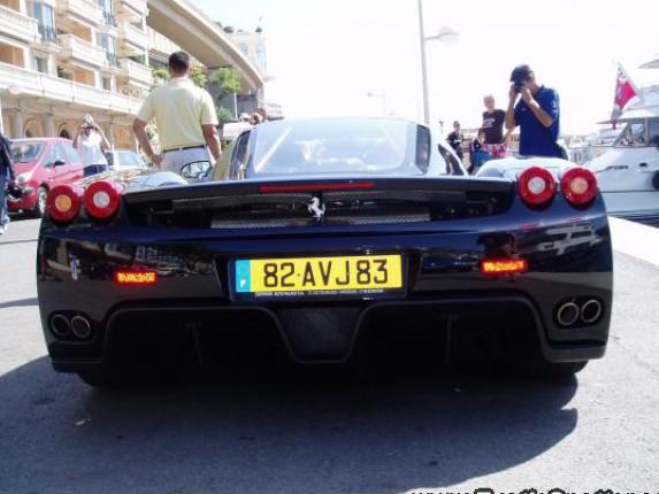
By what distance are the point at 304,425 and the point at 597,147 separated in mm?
19706

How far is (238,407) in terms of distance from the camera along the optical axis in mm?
3446

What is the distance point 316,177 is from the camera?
312 cm

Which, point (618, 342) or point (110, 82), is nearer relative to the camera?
point (618, 342)

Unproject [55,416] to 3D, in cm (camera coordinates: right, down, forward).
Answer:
(-116, 72, 345)

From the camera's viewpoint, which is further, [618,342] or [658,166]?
[658,166]

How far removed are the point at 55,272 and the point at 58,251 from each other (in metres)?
0.09

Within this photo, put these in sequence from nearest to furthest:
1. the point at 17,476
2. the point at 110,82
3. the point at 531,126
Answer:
1. the point at 17,476
2. the point at 531,126
3. the point at 110,82

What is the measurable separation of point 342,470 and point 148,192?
127 centimetres

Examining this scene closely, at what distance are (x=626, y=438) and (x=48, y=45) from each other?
162 ft

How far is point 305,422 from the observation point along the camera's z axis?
323 cm

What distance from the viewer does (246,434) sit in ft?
10.2

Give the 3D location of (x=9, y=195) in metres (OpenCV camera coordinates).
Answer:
(-5.91, -0.95, 15.14)

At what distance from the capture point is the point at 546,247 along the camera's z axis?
3018mm

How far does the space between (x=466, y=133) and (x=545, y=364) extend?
29.6 m

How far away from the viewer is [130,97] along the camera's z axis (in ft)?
203

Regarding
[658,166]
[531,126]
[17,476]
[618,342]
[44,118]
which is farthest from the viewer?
[44,118]

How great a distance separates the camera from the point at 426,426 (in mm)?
3119

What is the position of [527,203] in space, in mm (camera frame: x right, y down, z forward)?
(744, -162, 3076)

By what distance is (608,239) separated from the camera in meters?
3.12

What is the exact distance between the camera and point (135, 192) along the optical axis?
10.4ft

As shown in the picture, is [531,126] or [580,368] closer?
[580,368]

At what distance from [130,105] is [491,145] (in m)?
51.1
